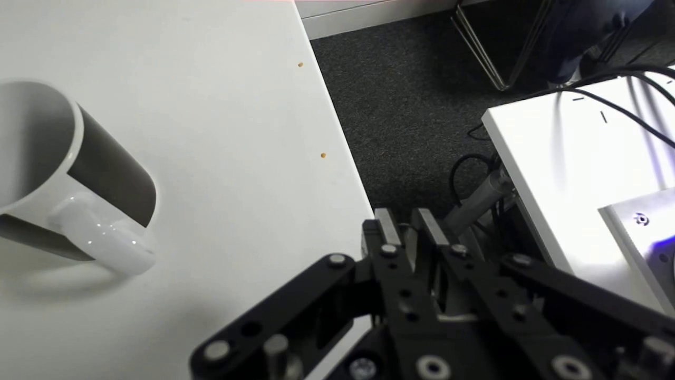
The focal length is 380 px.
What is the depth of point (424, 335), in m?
0.083
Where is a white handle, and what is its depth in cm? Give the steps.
Position in the image: (104, 239)
Endpoints: (62, 202), (144, 272)
Span in the image = sqrt((144 - 62)^2 + (272 - 202)^2) = 108 px
Actual span ≈ 6.4 cm
Depth = focal length * actual span / span in the image = 380 * 6.4 / 108 = 22.5 cm
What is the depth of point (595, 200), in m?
0.481
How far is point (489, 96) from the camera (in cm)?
143.3
